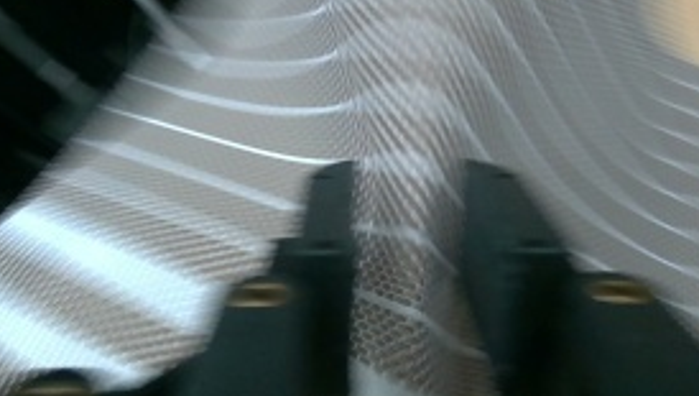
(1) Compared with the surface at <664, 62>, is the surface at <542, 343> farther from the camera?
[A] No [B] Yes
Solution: A
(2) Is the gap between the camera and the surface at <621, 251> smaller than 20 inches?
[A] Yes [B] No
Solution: A
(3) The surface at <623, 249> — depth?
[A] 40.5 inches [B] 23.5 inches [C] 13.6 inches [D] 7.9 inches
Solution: D
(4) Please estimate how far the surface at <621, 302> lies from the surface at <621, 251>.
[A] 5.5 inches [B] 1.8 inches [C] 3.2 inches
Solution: A
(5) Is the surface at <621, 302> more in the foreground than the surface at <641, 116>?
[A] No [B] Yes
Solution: B
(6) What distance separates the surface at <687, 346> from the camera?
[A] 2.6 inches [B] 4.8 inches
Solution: A
